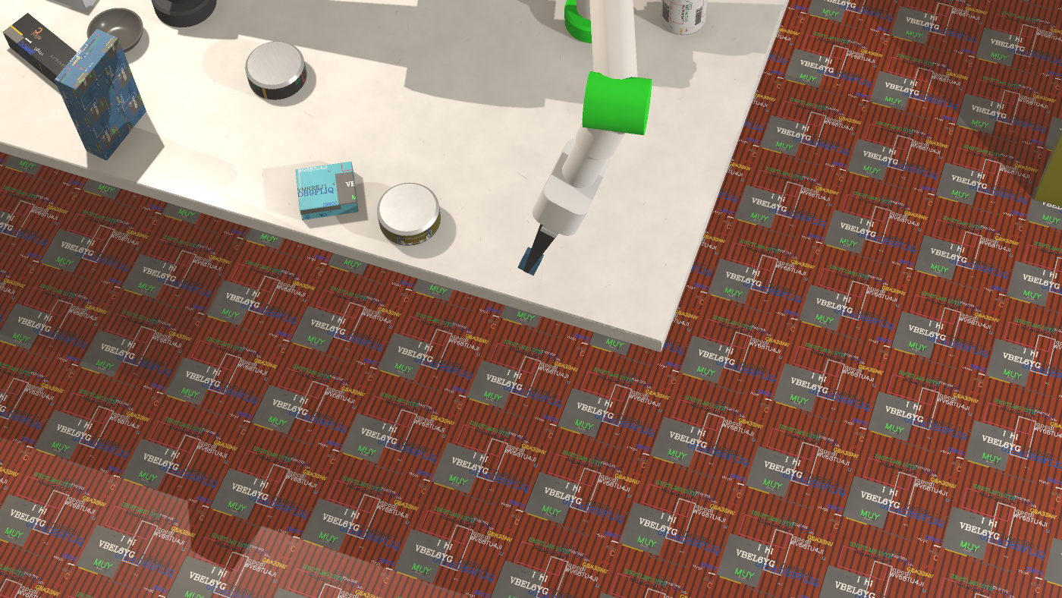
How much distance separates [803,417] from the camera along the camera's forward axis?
283.3 centimetres

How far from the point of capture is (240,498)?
9.144ft

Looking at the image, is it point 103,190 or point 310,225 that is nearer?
point 310,225

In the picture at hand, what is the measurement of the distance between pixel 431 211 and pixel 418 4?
389 mm

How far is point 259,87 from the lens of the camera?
7.895 feet

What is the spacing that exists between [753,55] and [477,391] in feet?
2.57

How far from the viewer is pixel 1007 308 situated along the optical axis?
9.594ft

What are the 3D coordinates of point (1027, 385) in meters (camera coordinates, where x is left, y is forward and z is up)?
(-0.838, 2.850, -0.147)

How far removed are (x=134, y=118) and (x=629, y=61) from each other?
851 mm

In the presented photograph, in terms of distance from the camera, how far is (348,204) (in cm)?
231.1

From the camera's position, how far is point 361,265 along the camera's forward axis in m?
3.00

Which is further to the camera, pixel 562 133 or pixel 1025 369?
pixel 1025 369

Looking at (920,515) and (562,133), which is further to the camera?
(920,515)

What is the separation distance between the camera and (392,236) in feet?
7.50

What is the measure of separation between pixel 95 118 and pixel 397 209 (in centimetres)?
43.4

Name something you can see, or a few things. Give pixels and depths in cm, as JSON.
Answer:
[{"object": "box", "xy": [326, 190], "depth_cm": 232.0}]

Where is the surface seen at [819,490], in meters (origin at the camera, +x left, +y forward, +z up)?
(-0.473, 2.767, -0.314)

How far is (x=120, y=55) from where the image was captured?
230.3 cm
